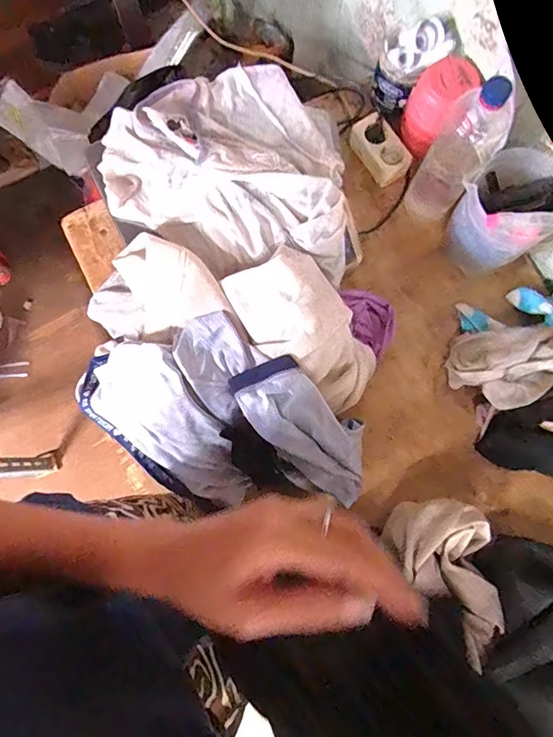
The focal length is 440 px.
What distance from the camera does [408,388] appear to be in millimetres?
689

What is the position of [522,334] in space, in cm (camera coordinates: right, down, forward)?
(36.1, -5.0, 65.0)

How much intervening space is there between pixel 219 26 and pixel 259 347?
4.450 feet

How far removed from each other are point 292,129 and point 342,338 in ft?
1.04

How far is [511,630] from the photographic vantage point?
568 millimetres

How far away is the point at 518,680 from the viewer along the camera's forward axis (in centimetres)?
57.1

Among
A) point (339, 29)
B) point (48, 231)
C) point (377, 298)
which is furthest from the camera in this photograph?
point (48, 231)

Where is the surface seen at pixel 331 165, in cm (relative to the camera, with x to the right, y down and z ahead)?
(7.9, -29.1, 63.6)

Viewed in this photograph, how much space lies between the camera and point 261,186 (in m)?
0.59

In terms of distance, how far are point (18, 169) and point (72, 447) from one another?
2.950 ft

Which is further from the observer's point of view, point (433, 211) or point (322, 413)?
point (433, 211)

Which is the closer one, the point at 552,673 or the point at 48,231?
the point at 552,673

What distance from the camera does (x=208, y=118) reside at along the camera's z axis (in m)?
0.63

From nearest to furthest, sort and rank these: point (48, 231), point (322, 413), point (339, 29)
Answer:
point (322, 413), point (339, 29), point (48, 231)

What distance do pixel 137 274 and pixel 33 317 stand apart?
0.91m

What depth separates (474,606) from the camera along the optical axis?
1.880 feet

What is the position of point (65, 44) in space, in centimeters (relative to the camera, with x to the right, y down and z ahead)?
(-70.0, -107.2, 146.4)

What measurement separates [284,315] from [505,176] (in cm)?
37.1

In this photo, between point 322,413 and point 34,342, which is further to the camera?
point 34,342

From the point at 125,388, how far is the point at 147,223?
0.23m

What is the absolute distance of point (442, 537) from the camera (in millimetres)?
560

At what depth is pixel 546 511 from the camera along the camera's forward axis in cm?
65.6

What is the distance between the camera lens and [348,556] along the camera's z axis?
22.6 centimetres
